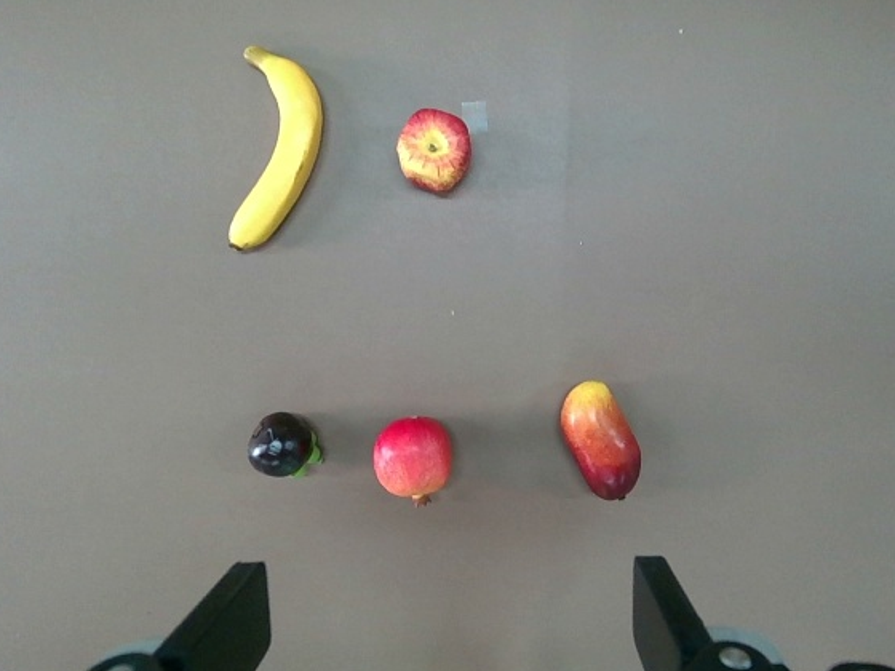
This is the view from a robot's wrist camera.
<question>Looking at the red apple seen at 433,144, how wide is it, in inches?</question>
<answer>2.5 inches.</answer>
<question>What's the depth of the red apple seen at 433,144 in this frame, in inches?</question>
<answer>21.8 inches.</answer>
